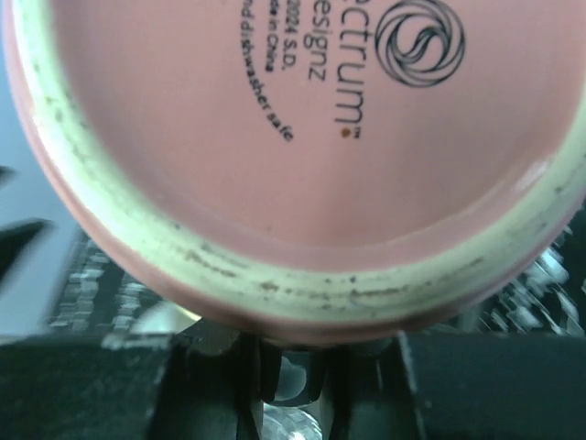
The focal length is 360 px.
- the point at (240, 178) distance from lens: 7 cm
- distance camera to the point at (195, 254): 6 cm
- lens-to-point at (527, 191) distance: 7 cm
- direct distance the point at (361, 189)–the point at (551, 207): 4 cm
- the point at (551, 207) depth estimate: 7 cm
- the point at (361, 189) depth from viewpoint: 7 cm
